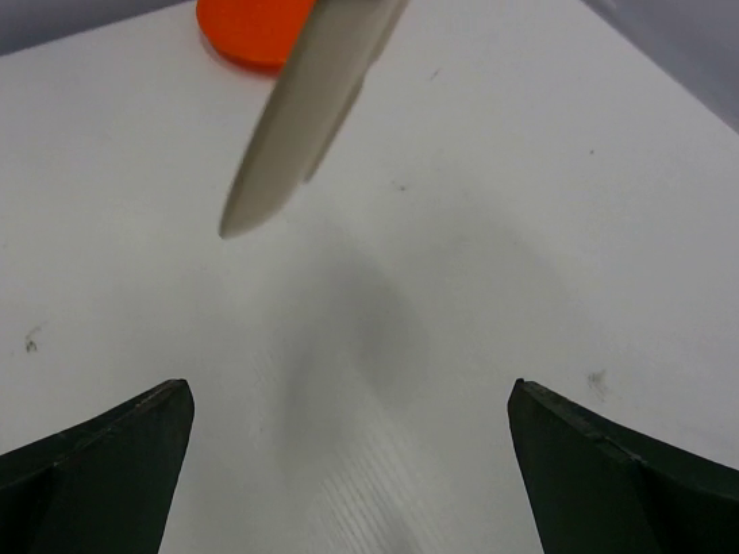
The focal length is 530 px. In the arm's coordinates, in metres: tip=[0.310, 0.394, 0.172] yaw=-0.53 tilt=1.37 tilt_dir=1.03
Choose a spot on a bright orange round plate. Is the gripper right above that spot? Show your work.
Bright orange round plate: pixel (253, 30)
Where the gripper would land: (333, 502)
Error right in the picture ≈ -0.077 m
Error up in the picture ≈ 0.397 m
Picture right, in the arm's axes = (cos(yaw), sin(yaw)) = (cos(-0.53), sin(-0.53)) = (0.863, -0.506)
Picture up, in the arm's axes = (-sin(yaw), cos(yaw)) = (0.506, 0.863)
Move = error right × picture right + error up × picture up = -0.077 × (0.863, -0.506) + 0.397 × (0.506, 0.863) = (0.134, 0.382) m
New position = tip + move = (0.310, 0.394) + (0.134, 0.382) = (0.444, 0.776) m
Distance to move = √(0.134² + 0.382²) = 0.405 m
Lined up (within 0.02 m)? 0.405 ≥ 0.02, so no
